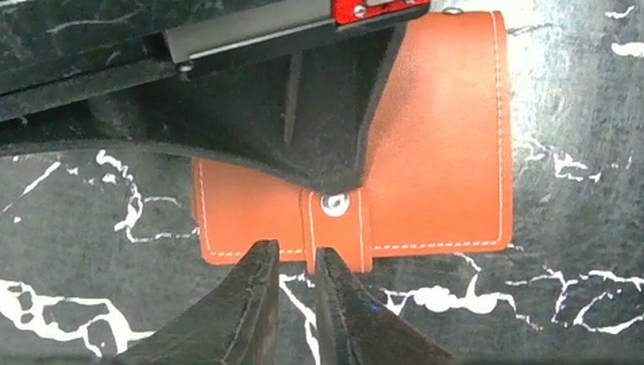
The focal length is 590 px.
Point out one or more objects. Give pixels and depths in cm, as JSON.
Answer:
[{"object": "snap-tab strap", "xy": [336, 231], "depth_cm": 19.3}]

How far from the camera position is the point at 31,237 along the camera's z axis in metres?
0.212

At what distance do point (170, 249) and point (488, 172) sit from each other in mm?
114

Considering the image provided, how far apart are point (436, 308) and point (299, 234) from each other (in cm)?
5.7

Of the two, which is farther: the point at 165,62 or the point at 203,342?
the point at 165,62

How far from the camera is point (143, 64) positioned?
0.343 ft

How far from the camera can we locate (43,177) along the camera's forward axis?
0.210m

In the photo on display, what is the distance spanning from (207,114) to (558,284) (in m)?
0.140

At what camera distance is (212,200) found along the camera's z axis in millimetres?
197

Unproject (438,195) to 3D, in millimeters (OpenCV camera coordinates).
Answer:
(38, 4, 191)

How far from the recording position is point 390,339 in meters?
0.085

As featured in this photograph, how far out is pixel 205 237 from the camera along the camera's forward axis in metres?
0.199

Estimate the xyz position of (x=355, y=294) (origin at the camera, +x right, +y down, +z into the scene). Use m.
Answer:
(0.006, 0.020, 0.106)

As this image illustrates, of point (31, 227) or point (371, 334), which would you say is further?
point (31, 227)

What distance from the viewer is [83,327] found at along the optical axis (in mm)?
213

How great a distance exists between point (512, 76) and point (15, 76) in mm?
160

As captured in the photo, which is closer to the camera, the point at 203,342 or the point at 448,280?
the point at 203,342

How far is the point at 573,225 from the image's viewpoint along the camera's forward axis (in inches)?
8.09
